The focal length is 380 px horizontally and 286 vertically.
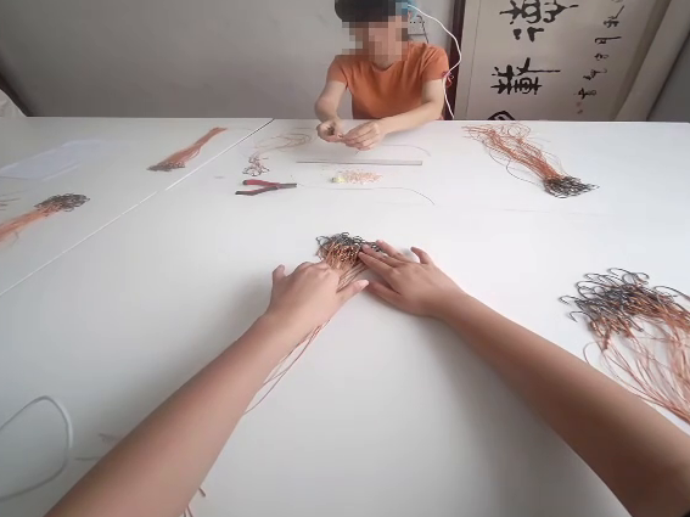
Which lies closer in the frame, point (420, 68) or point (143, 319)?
point (143, 319)

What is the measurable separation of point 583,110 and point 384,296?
1.912 m

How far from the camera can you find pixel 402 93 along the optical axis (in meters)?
1.047

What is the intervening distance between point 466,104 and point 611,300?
5.778 ft

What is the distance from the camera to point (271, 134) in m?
1.072

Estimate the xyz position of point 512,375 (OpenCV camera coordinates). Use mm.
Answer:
(159, 141, 388)

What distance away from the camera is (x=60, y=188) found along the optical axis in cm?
87.8

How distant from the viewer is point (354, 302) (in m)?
0.506

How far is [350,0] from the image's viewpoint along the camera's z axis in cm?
78.3

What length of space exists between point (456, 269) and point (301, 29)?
6.187 feet

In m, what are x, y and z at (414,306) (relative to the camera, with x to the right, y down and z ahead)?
(0.084, 0.072, 0.479)

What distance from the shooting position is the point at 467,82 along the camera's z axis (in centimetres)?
169.8

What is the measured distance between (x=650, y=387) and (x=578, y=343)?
0.074m

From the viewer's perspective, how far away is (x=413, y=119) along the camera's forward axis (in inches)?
36.13

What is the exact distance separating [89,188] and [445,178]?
2.619 ft

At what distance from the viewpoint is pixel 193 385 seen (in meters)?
0.361

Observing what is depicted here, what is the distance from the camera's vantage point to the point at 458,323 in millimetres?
446

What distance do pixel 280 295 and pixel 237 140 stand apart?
82.0 centimetres

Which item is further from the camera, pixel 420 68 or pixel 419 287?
pixel 420 68

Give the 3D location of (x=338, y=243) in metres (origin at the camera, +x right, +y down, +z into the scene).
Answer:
(-0.009, -0.033, 0.607)

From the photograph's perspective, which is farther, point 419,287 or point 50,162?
point 50,162
